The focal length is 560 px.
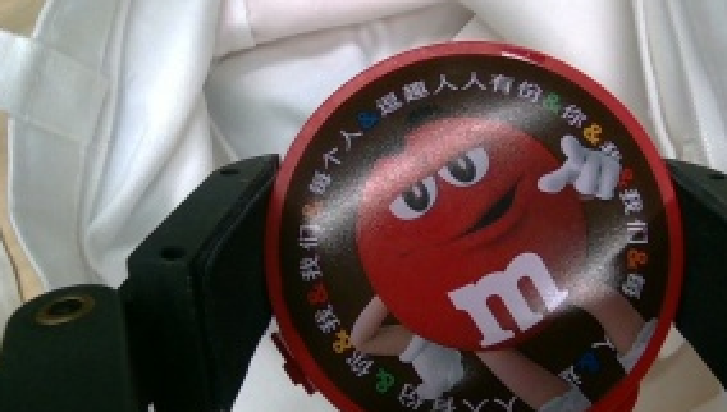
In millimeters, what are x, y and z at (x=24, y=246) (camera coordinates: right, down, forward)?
(-96, 12, 171)

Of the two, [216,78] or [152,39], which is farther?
[216,78]

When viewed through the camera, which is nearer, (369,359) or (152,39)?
(369,359)

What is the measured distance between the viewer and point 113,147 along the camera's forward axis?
0.205 m

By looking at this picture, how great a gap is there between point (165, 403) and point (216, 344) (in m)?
0.011

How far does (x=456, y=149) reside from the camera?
0.260 feet

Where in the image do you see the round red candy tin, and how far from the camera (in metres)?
(474, 246), 0.078 metres

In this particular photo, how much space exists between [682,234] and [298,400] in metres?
0.137

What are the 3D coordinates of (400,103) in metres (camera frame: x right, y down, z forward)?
(0.006, -0.015, 0.082)

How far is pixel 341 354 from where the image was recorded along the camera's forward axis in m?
0.079

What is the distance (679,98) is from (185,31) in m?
0.176

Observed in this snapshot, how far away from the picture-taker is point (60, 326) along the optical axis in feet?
0.224

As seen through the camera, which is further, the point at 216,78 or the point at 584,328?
the point at 216,78

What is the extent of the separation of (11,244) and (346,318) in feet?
0.837

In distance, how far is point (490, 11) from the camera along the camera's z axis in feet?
0.687

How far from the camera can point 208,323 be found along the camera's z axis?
72 mm

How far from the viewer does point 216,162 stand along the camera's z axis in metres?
0.239

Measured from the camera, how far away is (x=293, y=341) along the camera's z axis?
0.082 metres
